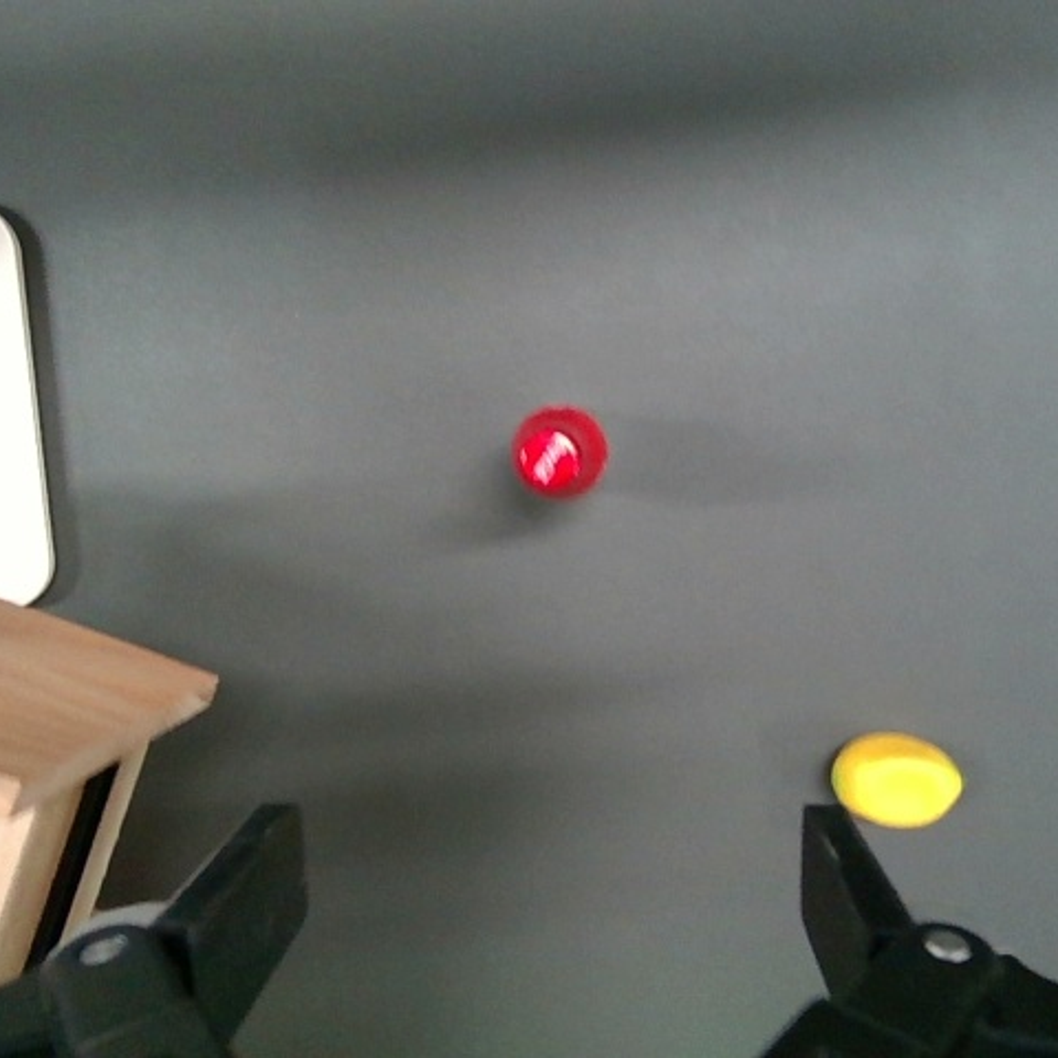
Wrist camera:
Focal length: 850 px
the lemon at (898,783)_width = 8 cm.
camera range to the lemon at (898,783) = 57 cm.
